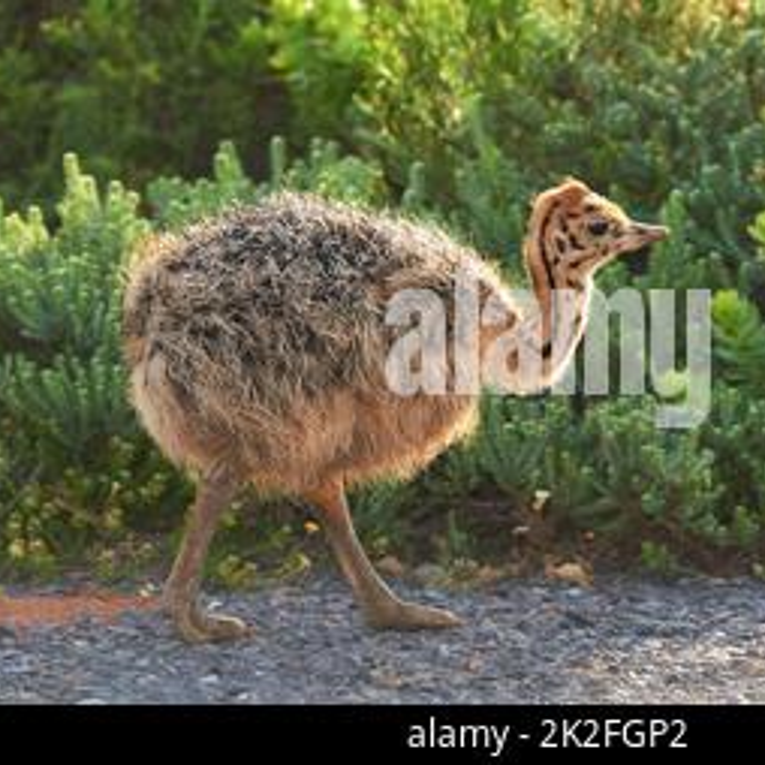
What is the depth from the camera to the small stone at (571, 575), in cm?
734.6
